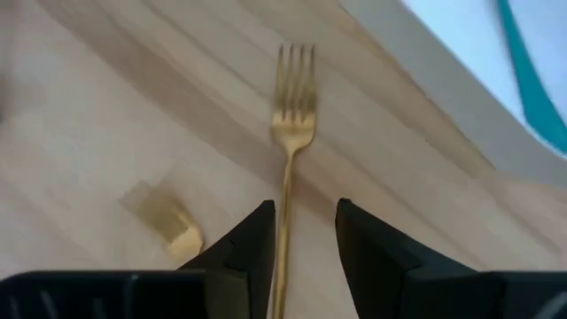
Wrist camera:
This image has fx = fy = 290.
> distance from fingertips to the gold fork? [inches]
Approx. 3.7 inches.
